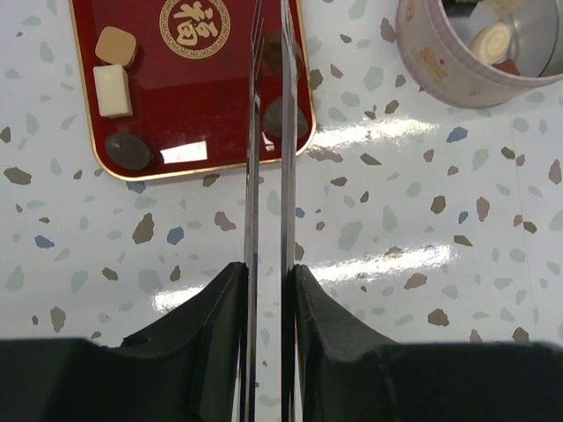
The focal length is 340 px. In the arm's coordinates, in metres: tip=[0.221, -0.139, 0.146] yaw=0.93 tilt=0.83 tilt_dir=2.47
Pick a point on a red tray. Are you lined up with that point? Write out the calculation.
Red tray: at (188, 100)
Spot straight below the gripper: (269, 241)
Gap right in the image: about -0.064 m
Gap up in the image: about 0.113 m
Image right, in the arm's axes = (cos(yaw), sin(yaw)) = (cos(0.93), sin(0.93)) = (0.598, 0.802)
Image up, in the arm's axes = (-sin(yaw), cos(yaw)) = (-0.802, 0.598)
Move = gap right * image right + gap up * image up = -0.064 * (0.598, 0.802) + 0.113 * (-0.802, 0.598) = (-0.129, 0.016) m
New position = tip + move = (0.221, -0.139) + (-0.129, 0.016) = (0.092, -0.123) m
Distance to move = sqrt((-0.129)^2 + 0.016^2) = 0.130 m
Lined up (within 0.02 m)? 0.130 >= 0.02, so no
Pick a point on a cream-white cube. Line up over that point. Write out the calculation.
Cream-white cube: at (110, 78)
Spot straight below the gripper: (269, 241)
Gap right in the image: about -0.117 m
Gap up in the image: about 0.122 m
Image right, in the arm's axes = (cos(yaw), sin(yaw)) = (cos(0.93), sin(0.93)) = (0.598, 0.802)
Image up, in the arm's axes = (-sin(yaw), cos(yaw)) = (-0.802, 0.598)
Move = gap right * image right + gap up * image up = -0.117 * (0.598, 0.802) + 0.122 * (-0.802, 0.598) = (-0.168, -0.021) m
New position = tip + move = (0.221, -0.139) + (-0.168, -0.021) = (0.053, -0.160) m
Distance to move = sqrt((-0.168)^2 + (-0.021)^2) = 0.169 m
Lined up to begin with (within 0.02 m)? 0.169 >= 0.02, so no
